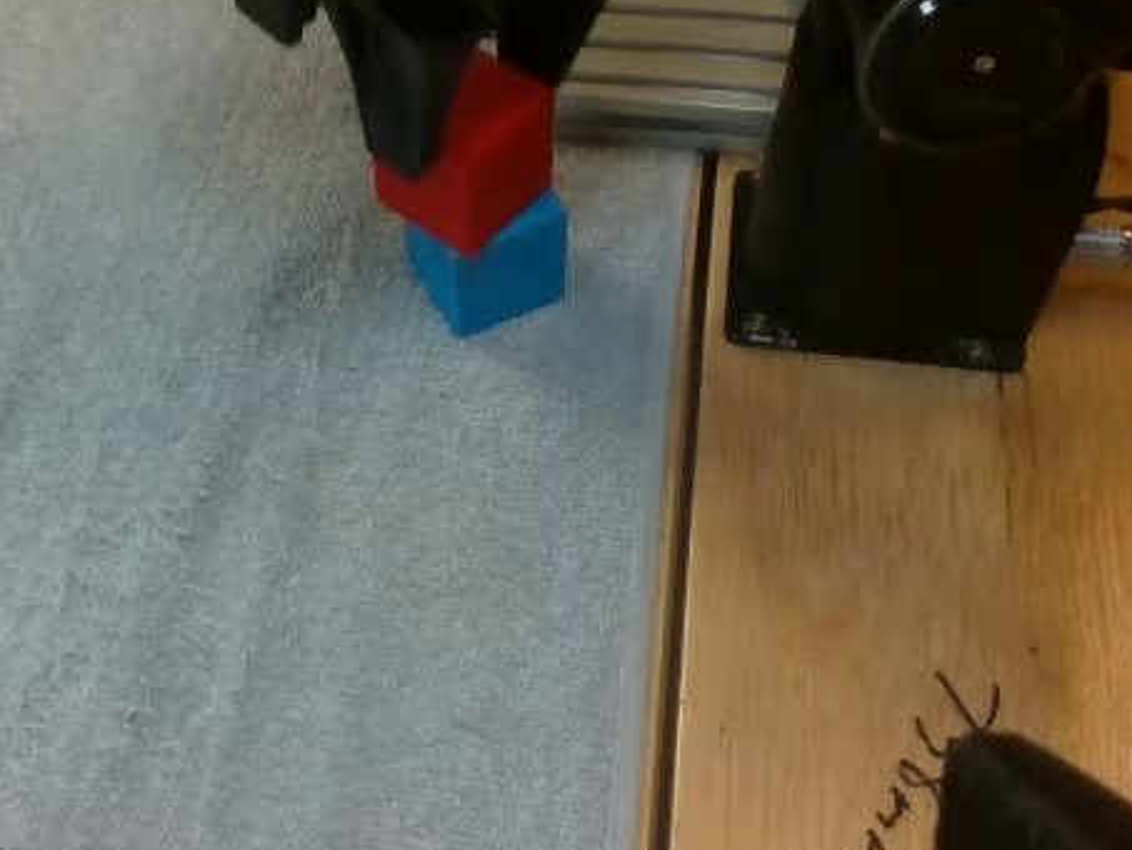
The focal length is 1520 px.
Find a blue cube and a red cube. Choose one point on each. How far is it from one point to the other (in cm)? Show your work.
Blue cube: at (516, 276), depth ≈ 49.3 cm
Red cube: at (486, 176), depth ≈ 44.7 cm
Difference in the image plane ≈ 2.6 cm
Depth difference = 49.3 - 44.7 = 4.6 cm
Distance = √(difference in the image plane² + depth difference²) = √(2.6² + 4.6²) = 5.3 cm
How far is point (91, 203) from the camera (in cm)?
54.7
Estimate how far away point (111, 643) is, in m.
0.445
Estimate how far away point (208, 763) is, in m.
0.421
